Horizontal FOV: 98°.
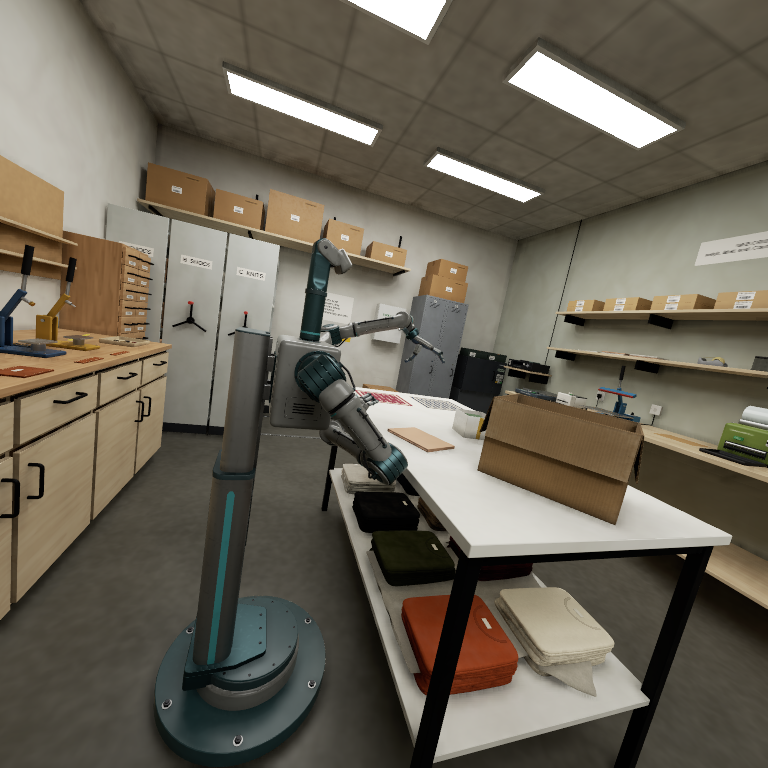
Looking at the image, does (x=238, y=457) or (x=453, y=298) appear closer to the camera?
(x=238, y=457)

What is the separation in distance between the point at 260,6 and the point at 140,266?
1820 mm

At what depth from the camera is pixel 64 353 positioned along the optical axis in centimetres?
148.7

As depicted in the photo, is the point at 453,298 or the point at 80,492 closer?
the point at 80,492

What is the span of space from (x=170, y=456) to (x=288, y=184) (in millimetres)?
3135

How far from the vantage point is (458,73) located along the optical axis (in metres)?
2.066

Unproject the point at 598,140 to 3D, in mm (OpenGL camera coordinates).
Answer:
(1577, 1791, -2431)

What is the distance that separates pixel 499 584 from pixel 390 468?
897 millimetres

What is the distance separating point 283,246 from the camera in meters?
3.881

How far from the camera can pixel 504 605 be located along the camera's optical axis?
1.174 m

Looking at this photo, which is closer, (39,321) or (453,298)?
(39,321)

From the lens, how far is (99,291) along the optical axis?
2270 mm

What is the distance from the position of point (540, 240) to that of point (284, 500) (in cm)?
434.7

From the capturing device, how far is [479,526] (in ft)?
2.339

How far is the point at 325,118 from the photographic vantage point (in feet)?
8.824

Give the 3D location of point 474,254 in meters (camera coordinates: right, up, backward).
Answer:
(1.260, 1.803, -4.603)

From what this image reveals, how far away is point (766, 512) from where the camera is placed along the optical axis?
211.2cm

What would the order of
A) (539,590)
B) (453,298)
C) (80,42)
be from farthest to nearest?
(453,298) > (80,42) > (539,590)

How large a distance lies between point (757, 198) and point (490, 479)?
123.34 inches

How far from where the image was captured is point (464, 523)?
71.4 cm

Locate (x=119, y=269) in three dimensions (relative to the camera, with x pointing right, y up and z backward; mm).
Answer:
(-1824, 789, -2279)

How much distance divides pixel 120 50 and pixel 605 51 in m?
3.228

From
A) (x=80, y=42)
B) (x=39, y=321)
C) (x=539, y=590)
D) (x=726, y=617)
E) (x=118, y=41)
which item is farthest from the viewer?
(x=118, y=41)
